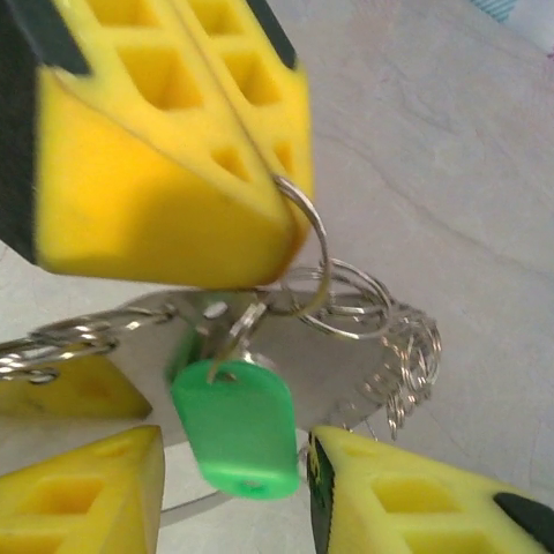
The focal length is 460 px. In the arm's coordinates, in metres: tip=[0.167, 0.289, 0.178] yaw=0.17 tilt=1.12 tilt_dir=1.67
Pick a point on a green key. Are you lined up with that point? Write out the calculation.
Green key: at (227, 435)
Spot straight below the gripper: (234, 454)
Error right in the image: about -0.001 m
Error up in the image: about 0.003 m
Image right, in the arm's axes = (cos(yaw), sin(yaw)) = (cos(0.17), sin(0.17)) = (0.986, 0.169)
Image up, in the arm's axes = (-sin(yaw), cos(yaw)) = (-0.169, 0.986)
Move = error right * image right + error up * image up = -0.001 * (0.986, 0.169) + 0.003 * (-0.169, 0.986) = (-0.001, 0.003) m
Goal = tip + move = (0.167, 0.289) + (-0.001, 0.003) = (0.166, 0.292) m
Length of the move = sqrt((-0.001)^2 + 0.003^2) = 0.003 m
Lined up (within 0.02 m)? 0.003 < 0.02, so yes
